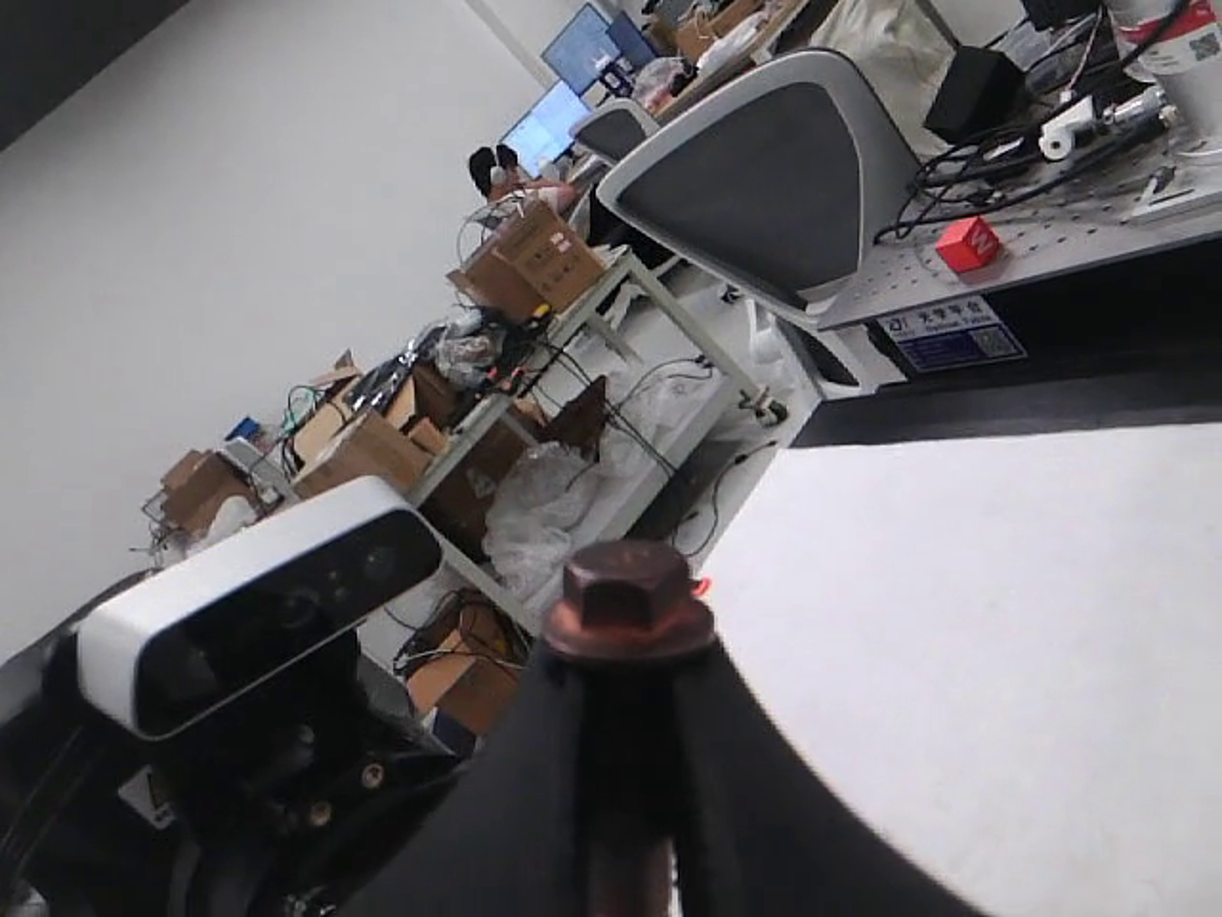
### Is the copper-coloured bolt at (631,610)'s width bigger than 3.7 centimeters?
nope

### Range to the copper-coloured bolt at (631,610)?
103 millimeters

